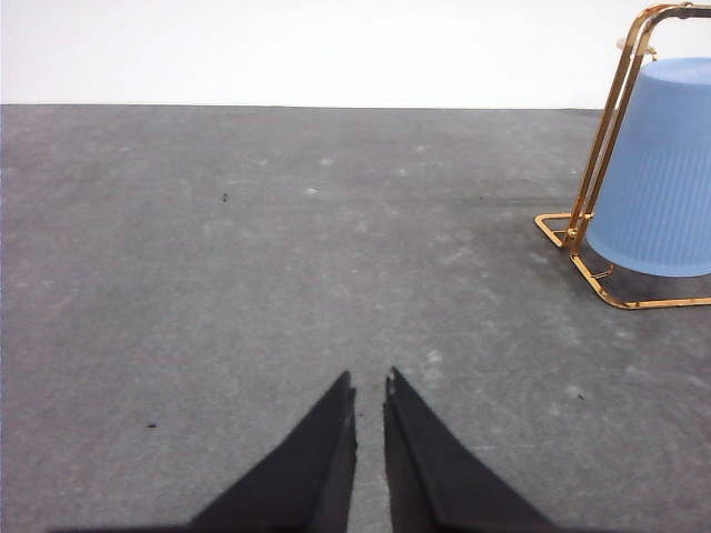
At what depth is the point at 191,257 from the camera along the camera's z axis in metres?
0.37

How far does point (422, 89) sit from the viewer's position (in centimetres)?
69.3

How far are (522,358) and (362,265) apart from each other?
13.2 centimetres

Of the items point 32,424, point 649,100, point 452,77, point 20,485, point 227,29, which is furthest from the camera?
point 452,77

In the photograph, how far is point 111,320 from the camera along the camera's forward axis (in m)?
0.31

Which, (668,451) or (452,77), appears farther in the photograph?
(452,77)

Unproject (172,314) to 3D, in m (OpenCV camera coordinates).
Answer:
(-0.122, 0.030, 0.313)

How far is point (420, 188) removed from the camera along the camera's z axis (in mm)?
490

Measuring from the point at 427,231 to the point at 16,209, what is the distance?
338 millimetres

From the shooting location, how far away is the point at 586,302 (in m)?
0.34

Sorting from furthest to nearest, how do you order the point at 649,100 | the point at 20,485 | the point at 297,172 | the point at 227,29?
the point at 227,29
the point at 297,172
the point at 649,100
the point at 20,485

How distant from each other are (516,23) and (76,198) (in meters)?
0.56

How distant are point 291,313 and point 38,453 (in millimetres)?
146

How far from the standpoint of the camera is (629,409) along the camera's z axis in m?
0.27

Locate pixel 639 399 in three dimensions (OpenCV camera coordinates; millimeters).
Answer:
(145, 72, 273)

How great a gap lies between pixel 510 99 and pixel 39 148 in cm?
58.4

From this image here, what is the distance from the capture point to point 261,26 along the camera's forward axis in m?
0.63

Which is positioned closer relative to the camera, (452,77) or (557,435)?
(557,435)

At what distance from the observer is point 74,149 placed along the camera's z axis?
1.741 feet

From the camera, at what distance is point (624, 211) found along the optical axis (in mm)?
306

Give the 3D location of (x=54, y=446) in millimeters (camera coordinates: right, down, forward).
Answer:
(-144, 83, 232)

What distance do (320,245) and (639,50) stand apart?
9.66 inches

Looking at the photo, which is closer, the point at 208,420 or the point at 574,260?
the point at 208,420
